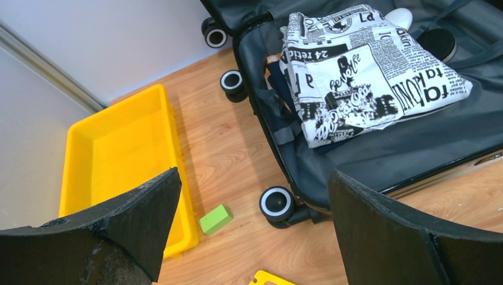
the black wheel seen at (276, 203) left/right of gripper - Right.
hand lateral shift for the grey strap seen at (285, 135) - Right 44 mm.
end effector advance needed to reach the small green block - 91 mm.
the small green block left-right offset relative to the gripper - Left 63 mm.
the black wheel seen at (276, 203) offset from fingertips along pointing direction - 92 mm.
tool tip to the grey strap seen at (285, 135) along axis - 170 mm.
